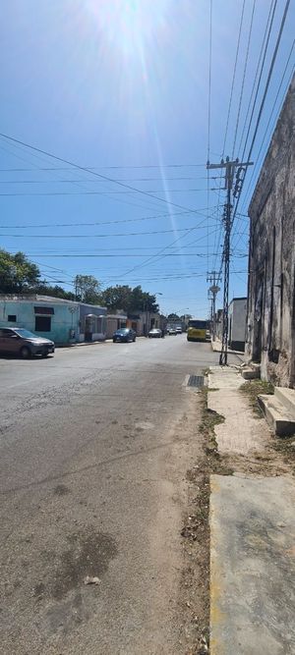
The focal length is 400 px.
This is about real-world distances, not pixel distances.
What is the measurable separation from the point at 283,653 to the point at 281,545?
44.4 inches

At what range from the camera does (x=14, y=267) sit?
5281cm

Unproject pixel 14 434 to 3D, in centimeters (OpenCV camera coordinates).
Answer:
(-210, 169, 635)

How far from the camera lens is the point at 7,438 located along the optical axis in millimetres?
6121

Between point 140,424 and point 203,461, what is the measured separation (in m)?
2.05

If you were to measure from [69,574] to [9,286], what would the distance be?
176ft

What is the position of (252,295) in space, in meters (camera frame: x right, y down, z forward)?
(4.13, -1.28, 15.85)

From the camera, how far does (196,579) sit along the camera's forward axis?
2.90 metres

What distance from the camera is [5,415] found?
755 centimetres

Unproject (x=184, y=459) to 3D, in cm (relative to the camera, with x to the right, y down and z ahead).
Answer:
(51, 182, 555)

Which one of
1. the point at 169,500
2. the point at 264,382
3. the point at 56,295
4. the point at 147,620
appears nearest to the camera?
the point at 147,620

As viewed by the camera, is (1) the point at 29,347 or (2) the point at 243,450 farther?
(1) the point at 29,347

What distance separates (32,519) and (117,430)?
3155 mm

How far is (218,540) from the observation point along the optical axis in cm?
325

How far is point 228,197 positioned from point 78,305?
19.6 meters

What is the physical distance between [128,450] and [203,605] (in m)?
3.22

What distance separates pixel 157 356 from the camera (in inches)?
901

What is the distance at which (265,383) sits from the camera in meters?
10.9

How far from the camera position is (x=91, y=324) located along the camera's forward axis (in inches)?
1633

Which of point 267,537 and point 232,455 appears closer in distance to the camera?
point 267,537

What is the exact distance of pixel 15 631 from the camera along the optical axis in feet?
7.73

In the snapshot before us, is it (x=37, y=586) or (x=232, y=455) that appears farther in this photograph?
(x=232, y=455)

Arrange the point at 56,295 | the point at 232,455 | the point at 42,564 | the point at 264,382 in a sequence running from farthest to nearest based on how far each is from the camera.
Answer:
the point at 56,295, the point at 264,382, the point at 232,455, the point at 42,564
